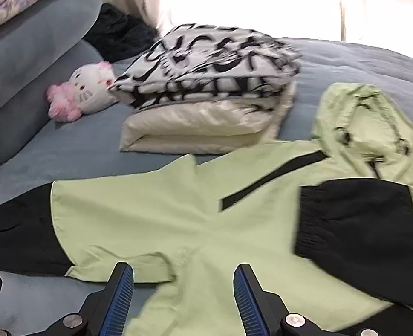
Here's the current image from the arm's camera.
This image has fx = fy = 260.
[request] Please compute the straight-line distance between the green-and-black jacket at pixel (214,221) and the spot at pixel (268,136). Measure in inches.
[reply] approx 9.4 in
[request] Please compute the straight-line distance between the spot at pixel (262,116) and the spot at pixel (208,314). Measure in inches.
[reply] approx 15.4 in
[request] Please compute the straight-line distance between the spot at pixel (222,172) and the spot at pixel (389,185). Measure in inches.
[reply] approx 12.5 in
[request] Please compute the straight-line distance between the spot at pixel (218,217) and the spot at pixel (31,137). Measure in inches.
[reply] approx 30.7 in
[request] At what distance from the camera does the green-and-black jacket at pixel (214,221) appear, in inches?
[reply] Depth: 15.8 in.
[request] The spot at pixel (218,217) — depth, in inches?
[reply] Estimated at 16.1 in.
